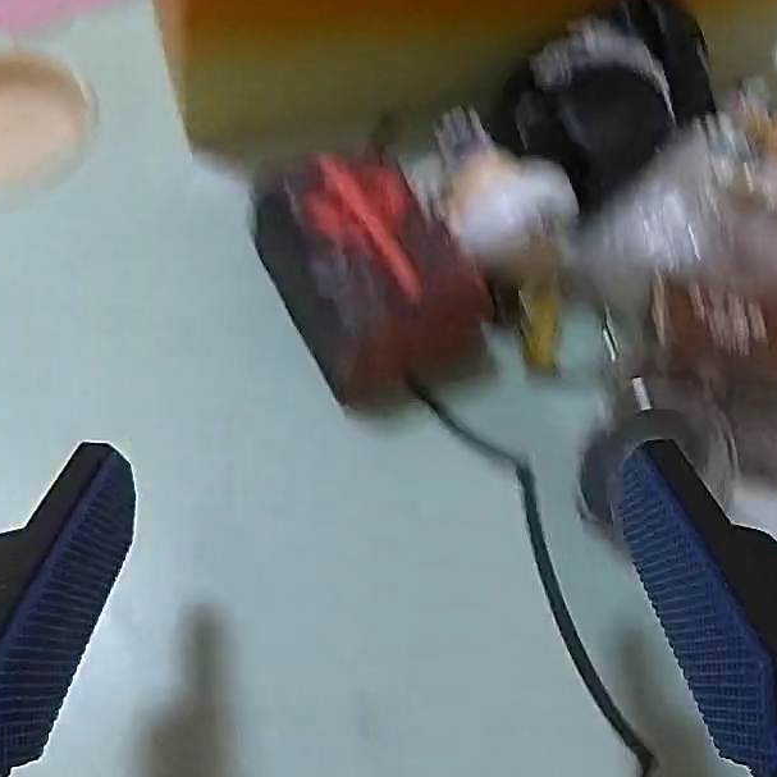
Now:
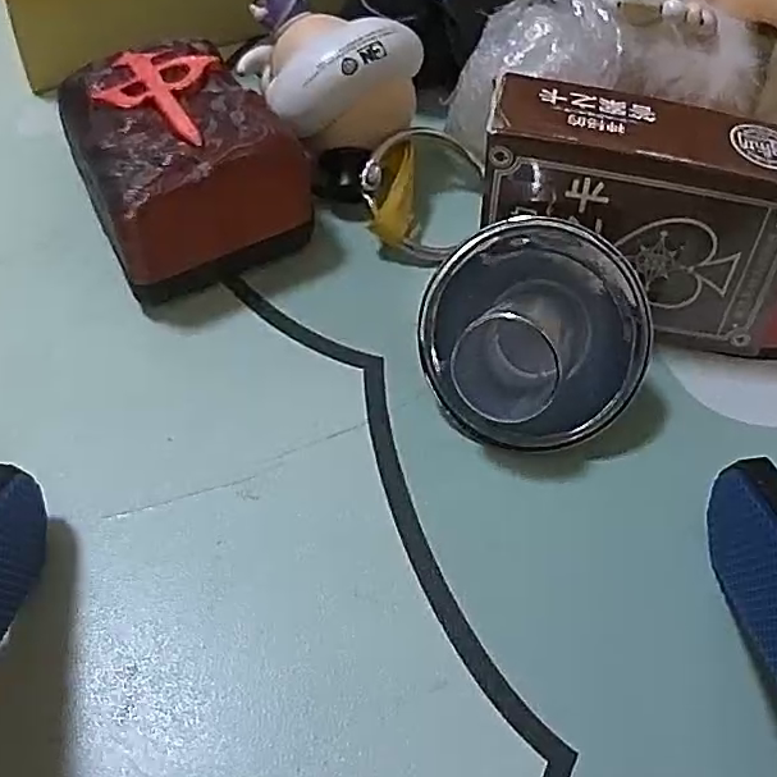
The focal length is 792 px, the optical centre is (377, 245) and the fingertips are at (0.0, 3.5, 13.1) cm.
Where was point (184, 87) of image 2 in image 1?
[391, 221]
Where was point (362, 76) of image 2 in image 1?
[540, 232]
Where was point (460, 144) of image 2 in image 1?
[596, 284]
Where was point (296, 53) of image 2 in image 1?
[483, 200]
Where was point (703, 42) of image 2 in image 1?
out of view
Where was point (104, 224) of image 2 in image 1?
[303, 329]
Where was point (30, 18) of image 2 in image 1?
[206, 93]
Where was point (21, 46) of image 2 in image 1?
[184, 108]
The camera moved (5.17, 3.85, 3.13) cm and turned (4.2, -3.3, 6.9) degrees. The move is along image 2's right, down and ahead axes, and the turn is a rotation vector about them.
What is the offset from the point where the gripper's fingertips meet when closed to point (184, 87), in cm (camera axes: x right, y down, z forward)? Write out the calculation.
Same point in image 1: (391, 221)
Lens distortion: small
Corrected for the turn = (391, 221) rotated by (-4.2, 3.3, -6.9) degrees = (437, 275)
Parallax in x = 437 − 184 = 253 px
Pixels from centre = 437 − 377 = 60 px
Depth = (focal length × move right − pixels from centre × move ahead) / parallax = (792 × 5.17 − 60 × 3.13) / 253 = (4094.64 − 187.8) / 253 = 3906.84 / 253 = 15.4 cm
Right of the camera ≈ -3.9 cm
Down from the camera ≈ -3.2 cm
Offset = (right, down, depth) − fingertips = (-3.9, -3.2, 15.4) − (0.0, 3.5, 13.1) = (-3.9, -6.7, 2.3) cm
Between the fingers? no
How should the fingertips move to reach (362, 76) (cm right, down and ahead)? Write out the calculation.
Same point in image 1: (540, 232)
Lens distortion: small
Corrected for the turn = (540, 232) rotated by (-4.2, 3.3, -6.9) degrees = (589, 268)
Parallax in x = 589 − 362 = 227 px
Pixels from centre = 589 − 377 = 212 px
Depth = (focal length × move right − pixels from centre × move ahead) / parallax = (792 × 5.17 − 212 × 3.13) / 227 = (4094.64 − 663.56) / 227 = 3431.08 / 227 = 15.1 cm
Right of the camera = (x − centre x) × depth / focal length = (362 − 377) × 15.1 / 792 = -0.3 cm
Down from the camera = (y − centre y) × depth / focal length = (76 − 245) × 15.1 / 792 = -3.2 cm
Offset = (right, down, depth) − fingertips = (-0.3, -3.2, 15.1) − (0.0, 3.5, 13.1) = (-0.3, -6.7, 2.0) cm
Between the fingers? no
